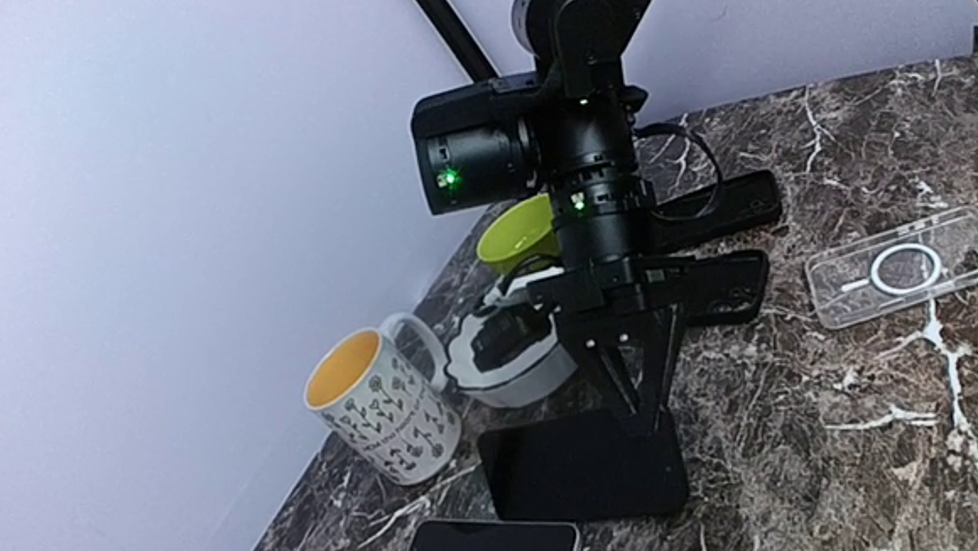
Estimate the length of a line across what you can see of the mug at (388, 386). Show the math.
Actual size ≈ 13.6 cm
Edges: (343, 341), (454, 452)
Size in the image = √((454 - 343)² + (452 - 341)²) = 157 px
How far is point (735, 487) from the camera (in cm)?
32.4
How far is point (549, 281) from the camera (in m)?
0.315
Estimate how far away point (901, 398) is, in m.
0.293
